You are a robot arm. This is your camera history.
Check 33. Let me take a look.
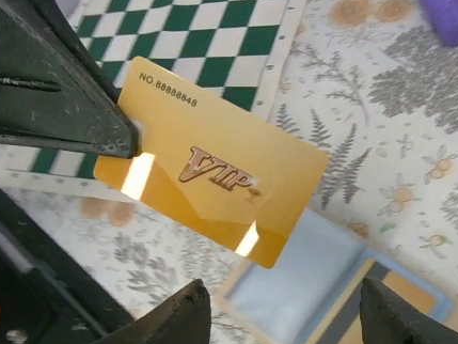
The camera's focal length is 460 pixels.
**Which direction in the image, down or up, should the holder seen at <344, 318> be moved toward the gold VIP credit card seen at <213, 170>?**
up

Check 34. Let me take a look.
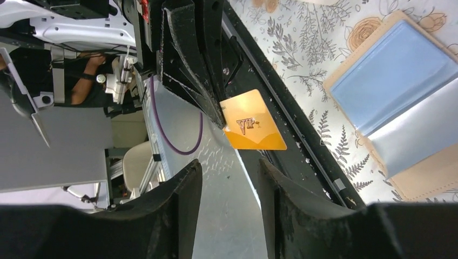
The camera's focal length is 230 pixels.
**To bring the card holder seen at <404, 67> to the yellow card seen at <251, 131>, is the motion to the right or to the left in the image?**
left

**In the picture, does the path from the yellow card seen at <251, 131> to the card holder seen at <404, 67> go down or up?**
up

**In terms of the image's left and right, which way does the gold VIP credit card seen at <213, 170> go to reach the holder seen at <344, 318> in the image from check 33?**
right

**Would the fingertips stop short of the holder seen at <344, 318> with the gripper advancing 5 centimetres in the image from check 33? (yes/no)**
yes

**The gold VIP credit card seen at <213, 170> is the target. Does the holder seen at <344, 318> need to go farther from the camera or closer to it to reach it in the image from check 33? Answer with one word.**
closer

